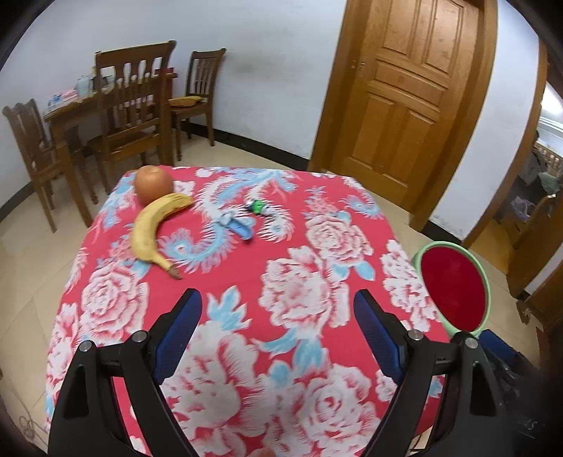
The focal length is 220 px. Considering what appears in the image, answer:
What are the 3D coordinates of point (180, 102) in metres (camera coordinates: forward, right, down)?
(1.362, -0.791, -1.038)

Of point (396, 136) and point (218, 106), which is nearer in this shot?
point (396, 136)

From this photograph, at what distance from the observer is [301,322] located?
237 millimetres

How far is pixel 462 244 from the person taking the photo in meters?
1.179

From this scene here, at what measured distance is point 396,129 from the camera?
49.47 inches

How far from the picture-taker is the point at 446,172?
40.76 inches

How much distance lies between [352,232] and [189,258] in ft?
0.881

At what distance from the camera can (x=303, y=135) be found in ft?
4.833

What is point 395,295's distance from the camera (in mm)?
282

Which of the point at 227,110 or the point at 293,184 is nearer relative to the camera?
the point at 293,184

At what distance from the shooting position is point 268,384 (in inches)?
7.05

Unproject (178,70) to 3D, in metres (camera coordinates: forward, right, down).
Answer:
(1.488, -0.984, -1.584)

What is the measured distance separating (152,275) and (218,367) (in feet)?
0.477

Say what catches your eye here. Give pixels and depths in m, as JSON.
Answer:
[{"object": "table", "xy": [116, 105], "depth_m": 0.639}, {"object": "orange fruit", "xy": [154, 185], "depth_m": 0.305}, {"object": "small green wrapper", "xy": [257, 206], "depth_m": 0.353}, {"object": "red flowered tablecloth", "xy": [246, 281], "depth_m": 0.266}, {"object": "banana", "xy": [154, 228], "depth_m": 0.274}, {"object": "wooden door", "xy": [404, 88], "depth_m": 1.043}]

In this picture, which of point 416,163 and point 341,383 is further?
point 416,163

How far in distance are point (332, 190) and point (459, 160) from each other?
1.155 m

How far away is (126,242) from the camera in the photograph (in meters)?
0.269

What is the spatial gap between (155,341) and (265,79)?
68.57 inches
